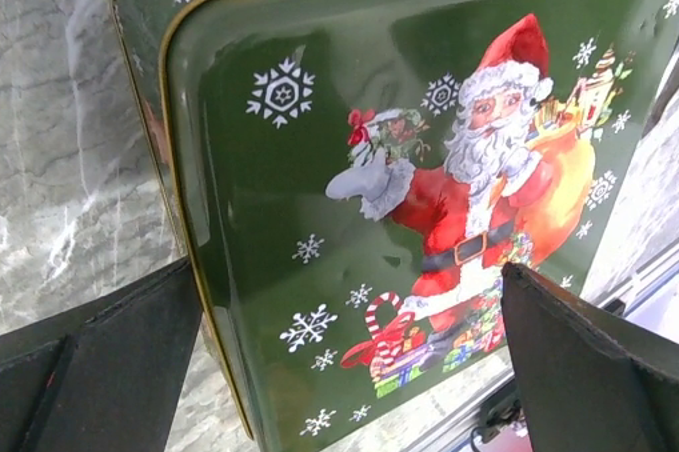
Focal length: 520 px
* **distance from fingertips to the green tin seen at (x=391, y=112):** 0.050 m.
